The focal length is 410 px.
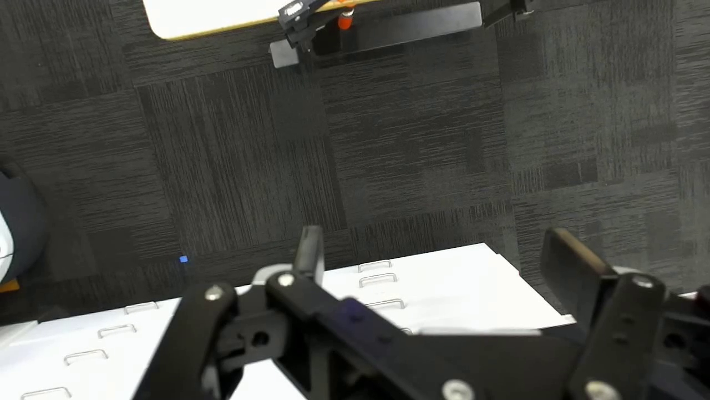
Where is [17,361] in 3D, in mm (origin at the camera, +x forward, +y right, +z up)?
(1129, -940, -445)

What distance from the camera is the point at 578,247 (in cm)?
13.8

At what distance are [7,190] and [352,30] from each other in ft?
4.09

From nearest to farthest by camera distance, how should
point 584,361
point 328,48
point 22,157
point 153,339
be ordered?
point 584,361
point 153,339
point 328,48
point 22,157

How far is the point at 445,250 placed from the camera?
1398mm

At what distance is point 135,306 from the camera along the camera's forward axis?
1.37 m

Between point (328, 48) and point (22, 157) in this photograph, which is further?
point (22, 157)

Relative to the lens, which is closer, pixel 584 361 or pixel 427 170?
pixel 584 361

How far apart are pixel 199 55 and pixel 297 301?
1451 millimetres

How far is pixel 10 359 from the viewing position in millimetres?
1144

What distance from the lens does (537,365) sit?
86 millimetres

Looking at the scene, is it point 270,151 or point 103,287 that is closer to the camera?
point 270,151

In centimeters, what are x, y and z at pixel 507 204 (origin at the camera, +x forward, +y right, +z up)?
(150.6, 55.7, -1.1)

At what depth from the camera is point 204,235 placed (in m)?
1.50

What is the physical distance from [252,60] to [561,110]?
1.08 metres

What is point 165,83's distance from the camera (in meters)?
1.38

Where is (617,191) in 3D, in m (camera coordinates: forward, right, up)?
(1.511, 0.966, 0.035)

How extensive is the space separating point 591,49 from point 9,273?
210.5cm

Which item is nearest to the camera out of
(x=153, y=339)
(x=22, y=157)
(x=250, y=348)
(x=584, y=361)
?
(x=584, y=361)

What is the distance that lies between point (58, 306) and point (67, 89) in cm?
81.2

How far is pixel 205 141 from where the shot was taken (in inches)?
56.09

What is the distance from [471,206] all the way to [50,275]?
158.7 centimetres

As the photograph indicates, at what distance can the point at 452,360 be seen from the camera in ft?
0.27
